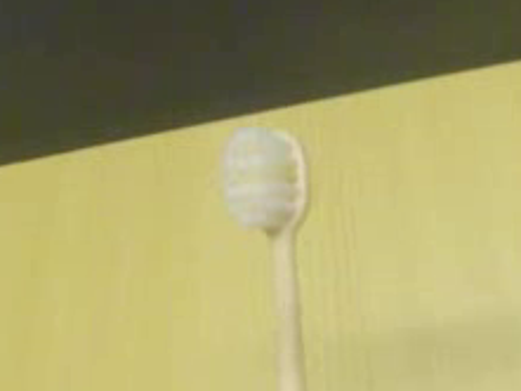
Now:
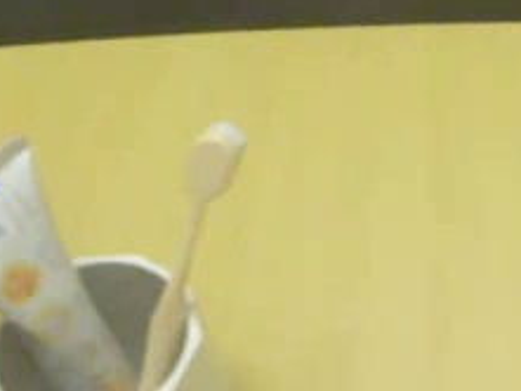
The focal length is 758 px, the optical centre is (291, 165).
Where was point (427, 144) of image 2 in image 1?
out of view
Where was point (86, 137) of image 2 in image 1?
[144, 292]
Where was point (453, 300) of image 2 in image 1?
out of view
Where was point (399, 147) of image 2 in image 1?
out of view
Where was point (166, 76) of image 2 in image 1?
[210, 183]
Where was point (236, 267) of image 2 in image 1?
out of view
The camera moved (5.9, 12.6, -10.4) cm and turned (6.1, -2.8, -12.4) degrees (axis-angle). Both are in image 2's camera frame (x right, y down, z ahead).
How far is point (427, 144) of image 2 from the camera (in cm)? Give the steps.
Same point in image 1: out of view, so can't triangulate
Depth ~ 44.9 cm
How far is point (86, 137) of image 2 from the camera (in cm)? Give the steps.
Same point in image 1: (144, 292)
Lens distortion: too large to triangulate
Depth ~ 50.4 cm
